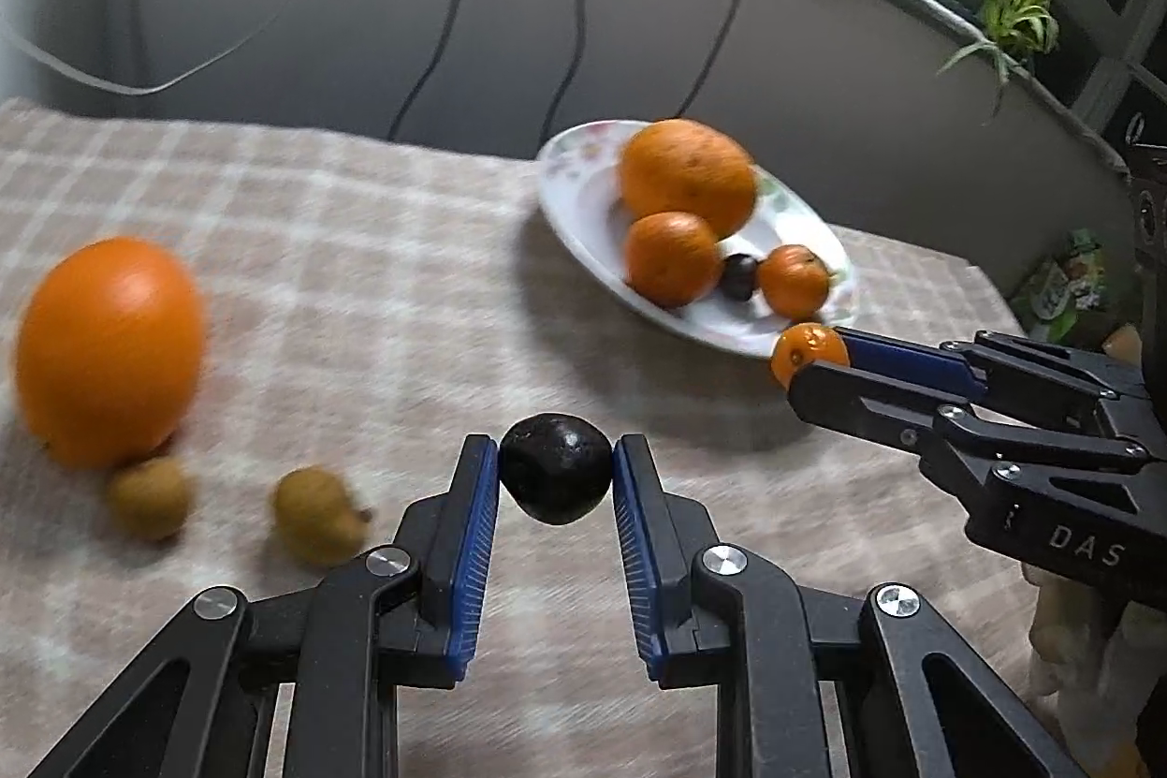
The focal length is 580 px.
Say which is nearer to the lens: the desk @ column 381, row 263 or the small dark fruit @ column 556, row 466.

The small dark fruit.

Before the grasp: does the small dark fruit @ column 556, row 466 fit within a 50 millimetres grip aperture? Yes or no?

Yes.

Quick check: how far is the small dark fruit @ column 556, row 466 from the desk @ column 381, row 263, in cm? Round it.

Roughly 16 centimetres.

